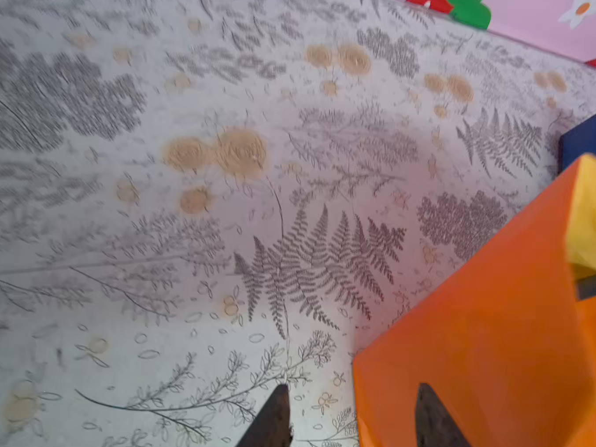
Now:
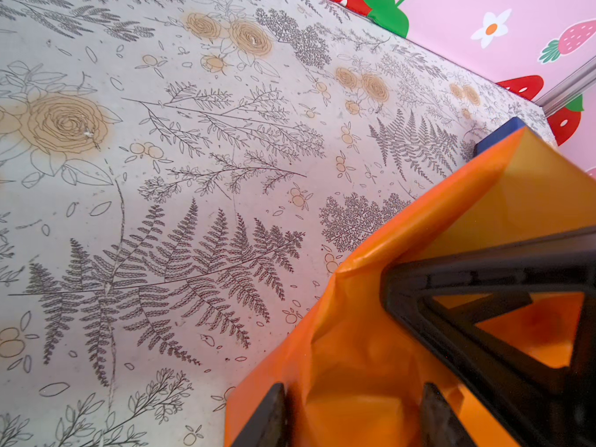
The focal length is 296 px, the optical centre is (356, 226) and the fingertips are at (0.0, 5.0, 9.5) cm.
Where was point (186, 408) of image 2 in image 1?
[332, 360]
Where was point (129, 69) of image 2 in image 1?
[273, 102]
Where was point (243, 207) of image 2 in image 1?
[359, 208]
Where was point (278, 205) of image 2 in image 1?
[384, 206]
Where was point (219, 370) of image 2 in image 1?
[351, 335]
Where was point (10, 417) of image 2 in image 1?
[236, 353]
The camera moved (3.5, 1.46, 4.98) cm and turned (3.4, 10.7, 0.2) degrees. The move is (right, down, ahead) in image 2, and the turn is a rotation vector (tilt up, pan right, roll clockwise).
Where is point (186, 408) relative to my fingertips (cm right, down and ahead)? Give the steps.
In image 1: (332, 360)
Lens distortion: small
Corrected for the turn = (332, 360) rotated by (-3.4, -10.7, -0.2) degrees = (274, 387)
Shift in x = 274 − 186 = 88 px
Pixels from centre = 274 − 356 = -82 px
Depth = (focal length × move right − pixels from centre × move ahead) / shift = (296 × 3.5 − (-82) × 4.98) / 88 = (1036 − (-408.36)) / 88 = 1444.36 / 88 = 16.4 cm
Right of the camera ≈ -9.4 cm
Down from the camera ≈ 9.4 cm
From the fingertips = (right, down, depth) − fingertips = (-9.4, 9.4, 16.4) − (0.0, 5.0, 9.5) = (-9.4, 4.4, 6.9) cm
Is that point where the fingertips would close? no
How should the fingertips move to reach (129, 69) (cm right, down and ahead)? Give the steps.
In image 1: (273, 102)
Lens distortion: small
Corrected for the turn = (273, 102) rotated by (-3.4, -10.7, -0.2) degrees = (212, 114)
Shift in x = 212 − 129 = 83 px
Pixels from centre = 212 − 356 = -144 px
Depth = (focal length × move right − pixels from centre × move ahead) / shift = (296 × 3.5 − (-144) × 4.98) / 83 = (1036 − (-717.12)) / 83 = 1753.12 / 83 = 21.1 cm
Right of the camera ≈ -16.1 cm
Down from the camera ≈ -10.6 cm
From the fingertips = (right, down, depth) − fingertips = (-16.1, -10.6, 21.1) − (0.0, 5.0, 9.5) = (-16.1, -15.6, 11.6) cm
Is that point where the fingertips would close? no
